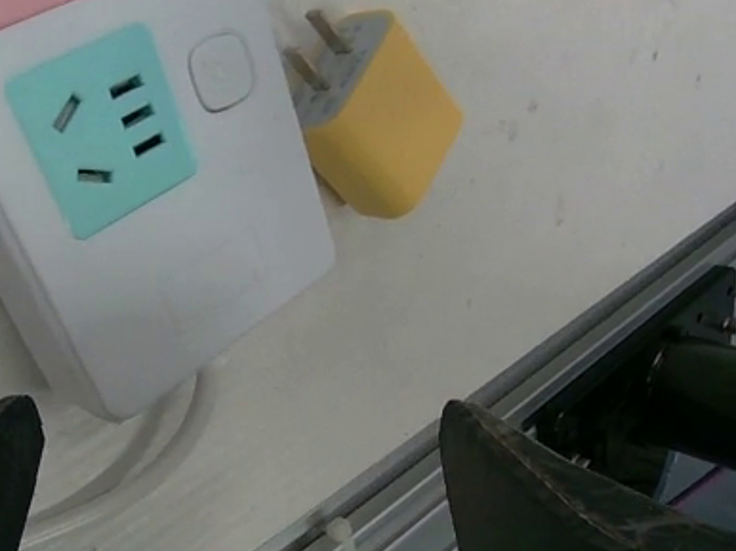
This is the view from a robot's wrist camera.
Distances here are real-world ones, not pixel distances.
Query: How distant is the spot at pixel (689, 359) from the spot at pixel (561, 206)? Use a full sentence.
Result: Between the spot at pixel (561, 206) and the spot at pixel (689, 359), the distance is 129 millimeters.
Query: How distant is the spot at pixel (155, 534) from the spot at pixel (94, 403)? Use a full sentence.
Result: Between the spot at pixel (94, 403) and the spot at pixel (155, 534), the distance is 72 millimeters.
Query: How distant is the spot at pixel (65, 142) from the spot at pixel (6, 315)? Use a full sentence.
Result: Between the spot at pixel (6, 315) and the spot at pixel (65, 142), the distance is 51 millimeters.
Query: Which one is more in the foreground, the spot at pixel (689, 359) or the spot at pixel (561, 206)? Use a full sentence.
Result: When the spot at pixel (689, 359) and the spot at pixel (561, 206) are compared by distance to the camera, the closer is the spot at pixel (561, 206).
